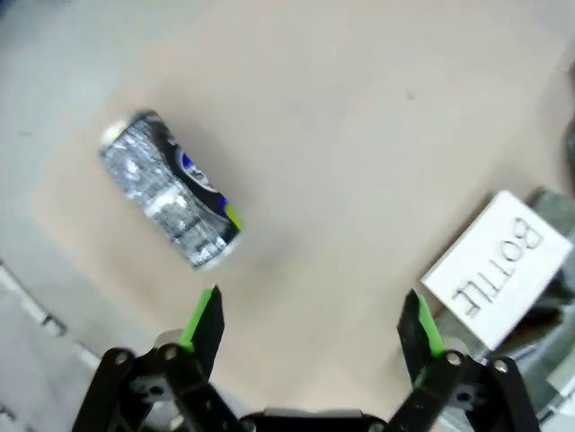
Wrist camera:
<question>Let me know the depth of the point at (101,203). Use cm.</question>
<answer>From the lens, the point at (101,203) is about 24.0 cm away.</answer>
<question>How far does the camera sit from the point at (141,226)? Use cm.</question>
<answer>In this image, the depth of the point at (141,226) is roughly 25.0 cm.</answer>
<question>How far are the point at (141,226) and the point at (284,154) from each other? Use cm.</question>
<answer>The segment joining the point at (141,226) and the point at (284,154) has a length of 13.1 cm.</answer>
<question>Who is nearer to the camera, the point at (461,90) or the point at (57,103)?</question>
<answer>Looking at the point at (461,90) and the point at (57,103), what sits nearer the lens is the point at (57,103).</answer>
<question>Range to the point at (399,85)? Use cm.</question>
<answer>By my estimate, the point at (399,85) is 25.7 cm from the camera.</answer>
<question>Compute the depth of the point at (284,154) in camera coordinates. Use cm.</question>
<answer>From the lens, the point at (284,154) is about 25.6 cm away.</answer>
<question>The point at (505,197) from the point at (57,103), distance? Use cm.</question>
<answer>The actual distance between the point at (505,197) and the point at (57,103) is close to 42.5 cm.</answer>
